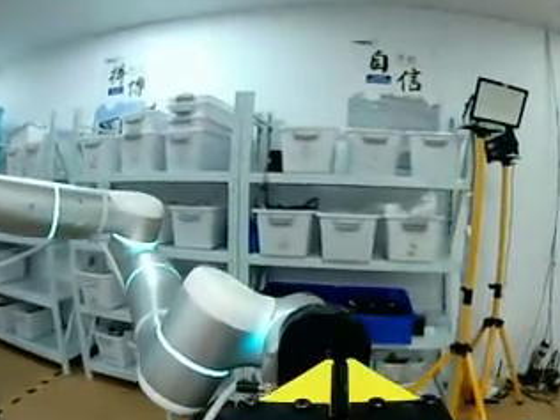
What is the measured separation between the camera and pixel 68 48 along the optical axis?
2.790 m

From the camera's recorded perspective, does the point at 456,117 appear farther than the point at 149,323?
Yes

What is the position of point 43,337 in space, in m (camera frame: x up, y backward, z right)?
(-0.971, -2.460, -1.963)

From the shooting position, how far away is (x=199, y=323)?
14.76 inches

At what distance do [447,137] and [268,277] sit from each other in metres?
1.436

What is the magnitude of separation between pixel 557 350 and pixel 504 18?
8.169 feet

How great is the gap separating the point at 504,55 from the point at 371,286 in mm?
1865

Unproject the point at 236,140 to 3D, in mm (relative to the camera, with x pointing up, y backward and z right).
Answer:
(356, -1911, -230)

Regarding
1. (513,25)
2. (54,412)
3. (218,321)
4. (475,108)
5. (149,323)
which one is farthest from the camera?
(513,25)

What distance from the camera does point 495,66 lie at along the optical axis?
6.956 feet

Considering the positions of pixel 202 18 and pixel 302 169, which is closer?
pixel 302 169

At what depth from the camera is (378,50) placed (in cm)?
227.9

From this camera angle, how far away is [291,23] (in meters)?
2.392

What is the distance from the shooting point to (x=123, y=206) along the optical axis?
2.214 feet

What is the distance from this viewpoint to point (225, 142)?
2.184 metres

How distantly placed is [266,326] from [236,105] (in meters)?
1.662

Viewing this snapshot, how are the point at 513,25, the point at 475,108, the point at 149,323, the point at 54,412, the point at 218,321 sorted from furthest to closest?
the point at 513,25
the point at 54,412
the point at 475,108
the point at 149,323
the point at 218,321

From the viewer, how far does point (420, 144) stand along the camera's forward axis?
1.735 m

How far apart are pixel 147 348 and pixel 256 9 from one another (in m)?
2.598

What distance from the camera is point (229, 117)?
2.190 metres

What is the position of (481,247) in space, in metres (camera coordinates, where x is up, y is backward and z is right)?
(-0.231, -2.121, 1.268)

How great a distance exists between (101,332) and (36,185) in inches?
81.64

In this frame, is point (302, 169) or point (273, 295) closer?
point (302, 169)
